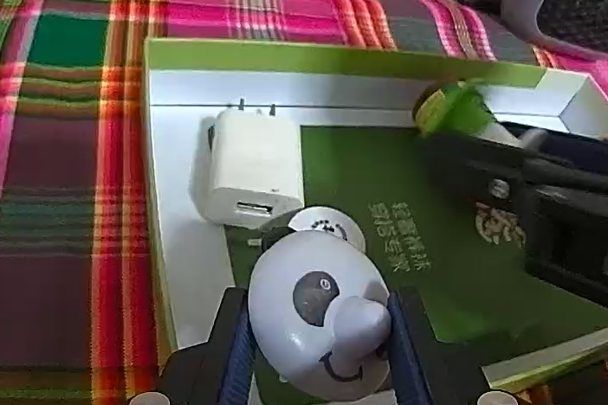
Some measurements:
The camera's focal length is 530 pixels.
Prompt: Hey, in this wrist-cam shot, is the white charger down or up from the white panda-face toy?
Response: Up.

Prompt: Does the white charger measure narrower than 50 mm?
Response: Yes.

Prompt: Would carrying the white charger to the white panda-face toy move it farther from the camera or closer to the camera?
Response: Closer.

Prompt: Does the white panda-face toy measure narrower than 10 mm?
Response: No.

